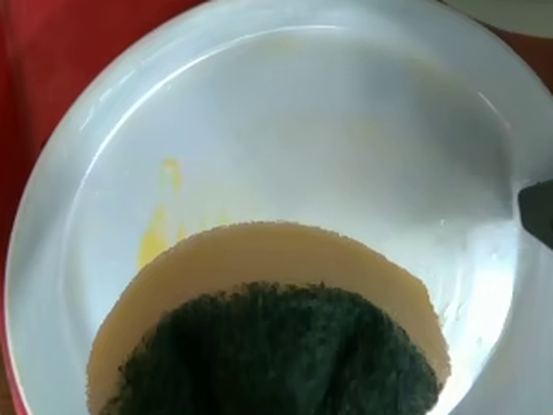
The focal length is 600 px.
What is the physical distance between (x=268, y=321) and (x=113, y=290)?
0.390ft

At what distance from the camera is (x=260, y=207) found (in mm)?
193

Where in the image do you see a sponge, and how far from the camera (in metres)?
(268, 362), 0.079 metres

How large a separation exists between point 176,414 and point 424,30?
0.14 m

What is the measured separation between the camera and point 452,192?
0.21m

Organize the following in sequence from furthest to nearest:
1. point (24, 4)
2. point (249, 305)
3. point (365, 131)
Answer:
point (365, 131)
point (24, 4)
point (249, 305)

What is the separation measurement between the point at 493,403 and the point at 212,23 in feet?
0.54

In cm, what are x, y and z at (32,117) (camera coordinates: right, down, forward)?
(-7.2, -2.7, 17.6)

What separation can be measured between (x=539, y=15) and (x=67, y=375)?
18.9 centimetres

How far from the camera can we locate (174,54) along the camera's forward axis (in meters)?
0.17

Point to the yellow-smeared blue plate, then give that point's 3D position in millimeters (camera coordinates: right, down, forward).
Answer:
(295, 118), at (6, -28, 191)

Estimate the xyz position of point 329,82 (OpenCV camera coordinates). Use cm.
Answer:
(1.7, -4.0, 19.1)

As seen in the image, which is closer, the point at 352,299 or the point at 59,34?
the point at 352,299

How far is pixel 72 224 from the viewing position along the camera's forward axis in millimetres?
178

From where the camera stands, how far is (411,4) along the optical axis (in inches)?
6.83

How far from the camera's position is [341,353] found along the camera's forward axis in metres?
0.08

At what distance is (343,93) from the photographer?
0.19 metres

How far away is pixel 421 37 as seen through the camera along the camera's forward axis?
0.18 meters
